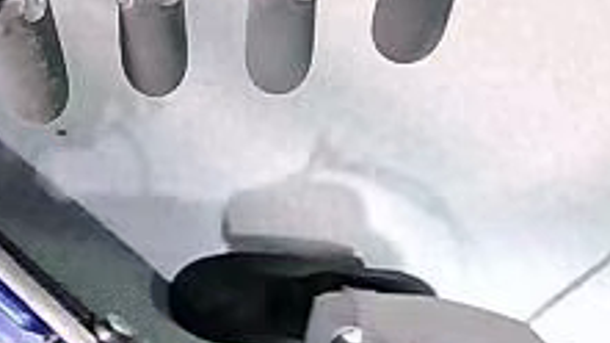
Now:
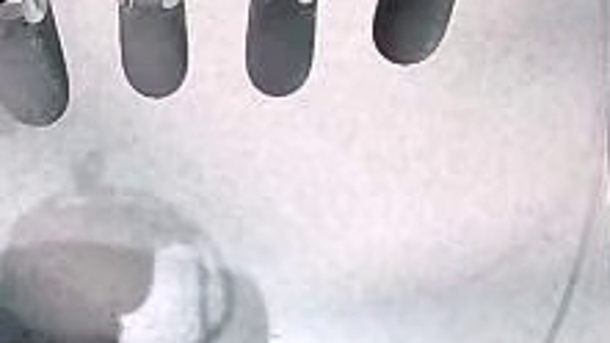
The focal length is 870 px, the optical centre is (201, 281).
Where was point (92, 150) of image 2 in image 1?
[312, 97]
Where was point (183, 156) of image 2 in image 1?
[388, 95]
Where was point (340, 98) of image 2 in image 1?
[529, 31]
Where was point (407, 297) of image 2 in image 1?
[597, 203]
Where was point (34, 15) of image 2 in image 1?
on the gripper
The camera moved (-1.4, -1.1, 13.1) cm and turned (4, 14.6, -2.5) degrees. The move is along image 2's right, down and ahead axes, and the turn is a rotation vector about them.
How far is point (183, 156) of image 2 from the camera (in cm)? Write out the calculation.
Match in image 1: (388, 95)
Lens distortion: small
Without the rotation = (388, 95) rotated by (-4, -14.6, 2.5) degrees = (169, 165)
Disparity in x = 169 − 183 = -14 px
Pixels from centre = 169 − 201 = -32 px
Depth = (focal length × move right − pixels from centre × move ahead) ÷ disparity = (870 × (-1.4) − (-32) × 13.1) ÷ (-14) = (-1218 − (-419.2)) ÷ (-14) = -798.8 ÷ (-14) = 57.1 cm
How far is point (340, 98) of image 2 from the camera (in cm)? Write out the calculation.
Match in image 1: (529, 31)
Lens distortion: small
Without the rotation = (529, 31) rotated by (-4, -14.6, 2.5) degrees = (298, 117)
Disparity in x = 298 − 340 = -42 px
Pixels from centre = 298 − 201 = 97 px
Depth = (focal length × move right − pixels from centre × move ahead) ÷ disparity = (870 × (-1.4) − 97 × 13.1) ÷ (-42) = (-1218 − 1270.7) ÷ (-42) = -2488.7 ÷ (-42) = 59.3 cm
